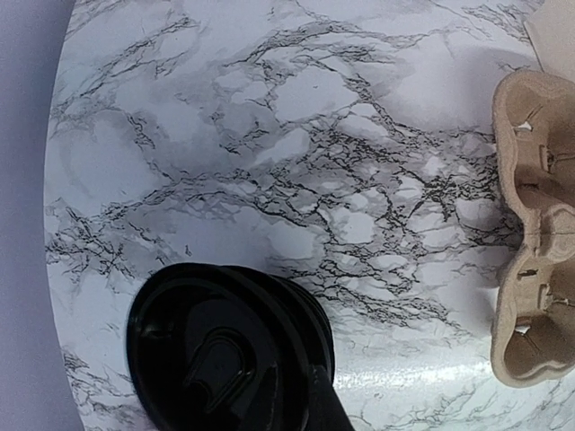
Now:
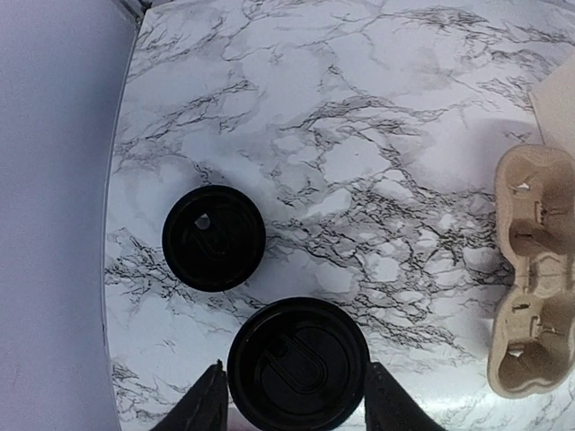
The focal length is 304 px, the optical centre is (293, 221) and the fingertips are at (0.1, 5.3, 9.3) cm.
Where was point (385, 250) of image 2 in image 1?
[356, 204]
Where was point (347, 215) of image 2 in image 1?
[305, 160]
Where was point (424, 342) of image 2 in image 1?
[410, 319]
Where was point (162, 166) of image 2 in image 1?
[95, 123]
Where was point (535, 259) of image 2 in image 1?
[548, 212]
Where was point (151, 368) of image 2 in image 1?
[99, 356]
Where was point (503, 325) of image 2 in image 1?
[511, 297]
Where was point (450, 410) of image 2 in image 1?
[444, 399]
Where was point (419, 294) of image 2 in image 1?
[401, 258]
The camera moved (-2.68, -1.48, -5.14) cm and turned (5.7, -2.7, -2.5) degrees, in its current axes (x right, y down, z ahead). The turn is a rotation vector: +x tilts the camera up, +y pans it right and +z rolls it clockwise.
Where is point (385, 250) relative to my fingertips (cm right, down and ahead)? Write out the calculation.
In image 1: (356, 204)
Lens distortion: too large to triangulate
Depth by eye ~ 24.7 cm
Right of the camera ~ 7.8 cm
Down from the camera ~ 2.5 cm
Offset = (right, down, depth) - fingertips = (7.8, 2.5, 24.7) - (0.1, 5.3, 9.3) = (7.7, -2.8, 15.4) cm
Would the fingertips close on that exact spot? no
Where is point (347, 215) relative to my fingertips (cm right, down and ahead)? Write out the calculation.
In image 1: (305, 160)
Lens distortion: small
Corrected for the turn = (305, 160) rotated by (-5.7, 2.7, 2.5) degrees = (321, 192)
Parallax in x = 321 - 347 = -26 px
Pixels from centre = 321 - 293 = 28 px
Depth = (focal length * move right - pixels from centre * move ahead) / parallax = (304 * (-2.68) - 28 * (-5.14)) / (-26) = (-814.72 - (-143.92)) / (-26) = -670.8 / (-26) = 25.8 cm
Right of the camera = (x - centre x) * depth / focal length = (347 - 293) * 25.8 / 304 = 4.6 cm
Down from the camera = (y - centre y) * depth / focal length = (215 - 221) * 25.8 / 304 = -0.5 cm
Offset = (right, down, depth) - fingertips = (4.6, -0.5, 25.8) - (0.1, 5.3, 9.3) = (4.5, -5.8, 16.5) cm
Would the fingertips close on that exact spot? no
